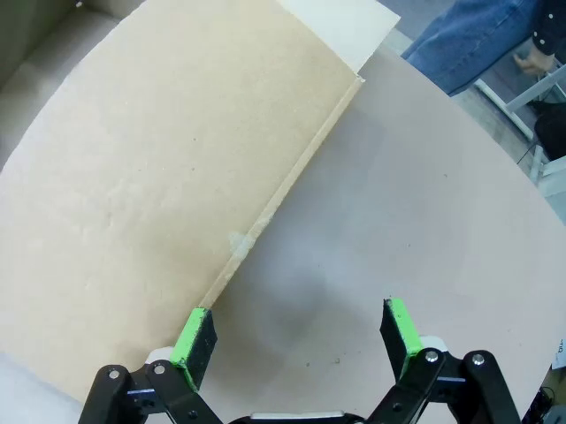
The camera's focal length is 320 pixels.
farthest of the surface at (87, 106) and the surface at (34, 49) - the surface at (34, 49)
direct distance the surface at (34, 49)–the surface at (545, 267) - 676 millimeters
farther-by the surface at (545, 267) vs the surface at (503, 380) - 228 millimeters
